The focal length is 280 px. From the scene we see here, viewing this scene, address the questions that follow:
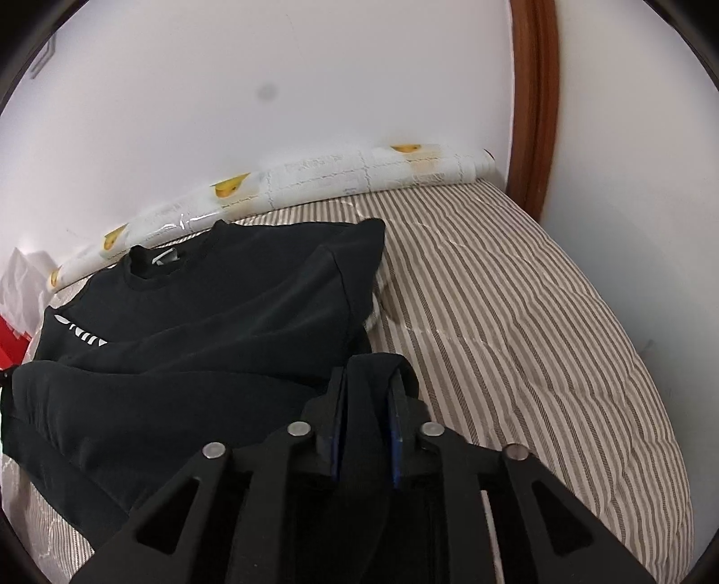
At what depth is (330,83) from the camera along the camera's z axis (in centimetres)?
27.7

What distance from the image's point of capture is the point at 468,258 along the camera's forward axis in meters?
0.25

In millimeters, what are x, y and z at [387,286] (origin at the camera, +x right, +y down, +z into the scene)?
(20, -16, 232)

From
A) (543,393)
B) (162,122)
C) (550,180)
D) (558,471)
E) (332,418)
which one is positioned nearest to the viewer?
(332,418)

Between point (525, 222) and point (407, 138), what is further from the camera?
point (407, 138)

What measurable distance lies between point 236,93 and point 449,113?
0.987ft

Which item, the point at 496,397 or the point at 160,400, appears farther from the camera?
the point at 496,397

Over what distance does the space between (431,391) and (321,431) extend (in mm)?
105

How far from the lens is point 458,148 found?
32.7 centimetres

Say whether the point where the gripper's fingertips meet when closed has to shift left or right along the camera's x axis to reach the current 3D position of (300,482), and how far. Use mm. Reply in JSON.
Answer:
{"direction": "left", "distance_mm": 18}

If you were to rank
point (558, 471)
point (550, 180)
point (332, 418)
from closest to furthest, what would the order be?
point (332, 418) < point (558, 471) < point (550, 180)

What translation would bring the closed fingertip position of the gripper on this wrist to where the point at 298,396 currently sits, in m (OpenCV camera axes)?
(-0.036, 0.012, 0.011)

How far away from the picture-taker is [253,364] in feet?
0.48

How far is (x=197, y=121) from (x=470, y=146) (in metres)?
0.41

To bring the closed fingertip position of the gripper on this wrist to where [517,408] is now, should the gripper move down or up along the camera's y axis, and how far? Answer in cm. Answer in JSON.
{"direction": "down", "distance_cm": 2.9}

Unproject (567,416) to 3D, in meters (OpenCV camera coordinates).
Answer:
(0.135, 0.073, 0.137)

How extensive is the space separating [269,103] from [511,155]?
1.252 ft

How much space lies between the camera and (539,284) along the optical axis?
218mm

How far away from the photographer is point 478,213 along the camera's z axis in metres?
0.30

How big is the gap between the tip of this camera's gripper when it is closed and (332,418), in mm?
46

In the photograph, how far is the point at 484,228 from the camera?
0.909ft

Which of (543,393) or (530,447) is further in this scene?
(543,393)

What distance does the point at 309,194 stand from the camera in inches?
12.90

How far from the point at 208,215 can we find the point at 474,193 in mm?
359

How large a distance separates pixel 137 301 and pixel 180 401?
0.18 metres

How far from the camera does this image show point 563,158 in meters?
0.29

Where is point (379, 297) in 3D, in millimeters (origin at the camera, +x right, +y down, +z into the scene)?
(13, -7, 223)
